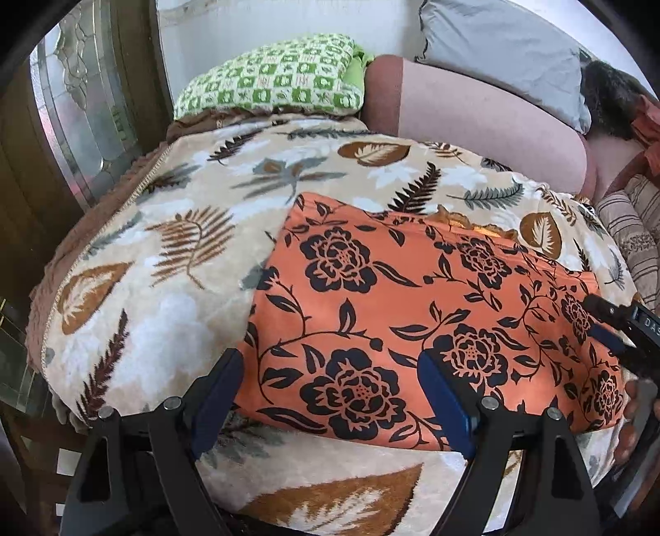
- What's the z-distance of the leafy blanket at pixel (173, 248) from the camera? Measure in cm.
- Approx. 28.6 centimetres.
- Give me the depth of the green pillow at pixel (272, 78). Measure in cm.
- Approx. 44.3 centimetres.
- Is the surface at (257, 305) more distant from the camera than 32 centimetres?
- No.
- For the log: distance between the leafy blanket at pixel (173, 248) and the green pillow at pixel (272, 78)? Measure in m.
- Approx. 0.467 metres.
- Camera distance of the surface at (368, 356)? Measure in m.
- Approx. 0.194 metres.
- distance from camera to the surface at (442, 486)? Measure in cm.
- Approx. 14.5 centimetres.
